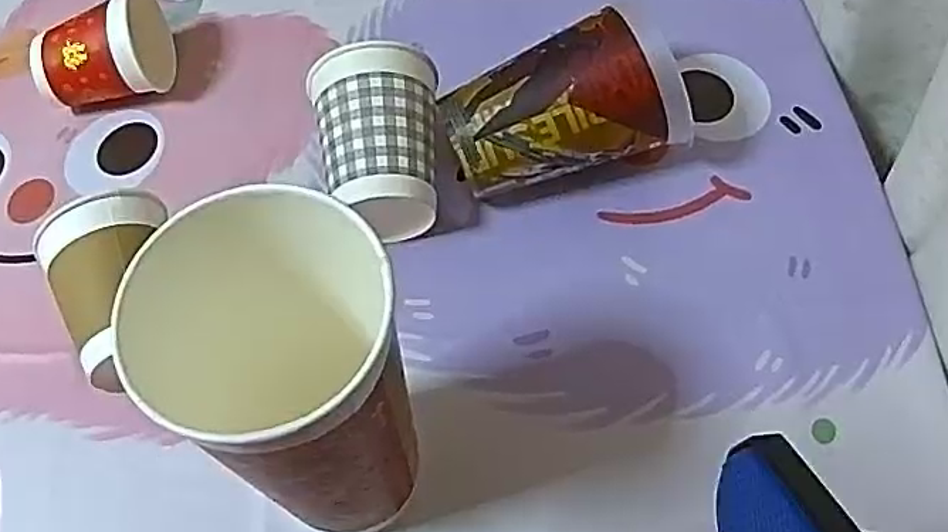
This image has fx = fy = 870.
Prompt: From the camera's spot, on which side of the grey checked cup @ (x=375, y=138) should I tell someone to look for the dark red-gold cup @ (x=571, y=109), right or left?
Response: right

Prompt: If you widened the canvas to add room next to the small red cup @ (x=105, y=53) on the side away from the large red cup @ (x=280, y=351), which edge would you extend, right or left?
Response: left

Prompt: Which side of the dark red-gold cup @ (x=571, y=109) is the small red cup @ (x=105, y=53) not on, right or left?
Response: right

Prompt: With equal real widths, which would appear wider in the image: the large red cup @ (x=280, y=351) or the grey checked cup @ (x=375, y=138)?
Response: the large red cup

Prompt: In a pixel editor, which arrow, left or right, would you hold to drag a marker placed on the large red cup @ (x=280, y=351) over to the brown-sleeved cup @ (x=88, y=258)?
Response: left

